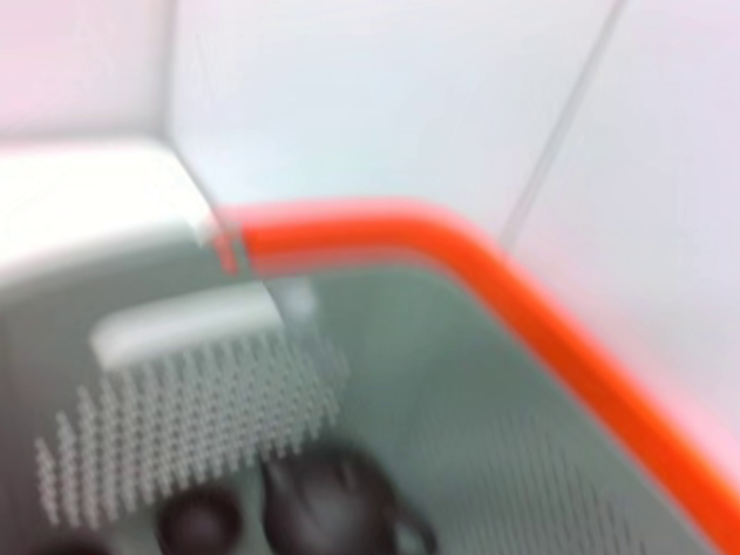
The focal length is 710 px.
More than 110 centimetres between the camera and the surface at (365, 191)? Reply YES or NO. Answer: NO.
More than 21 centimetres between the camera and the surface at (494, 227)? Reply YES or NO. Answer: YES.
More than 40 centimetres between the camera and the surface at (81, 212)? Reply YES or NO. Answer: YES.
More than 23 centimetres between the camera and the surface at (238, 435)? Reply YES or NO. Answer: YES.
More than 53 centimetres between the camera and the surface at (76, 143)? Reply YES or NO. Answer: YES.
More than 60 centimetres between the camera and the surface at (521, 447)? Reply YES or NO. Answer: NO.
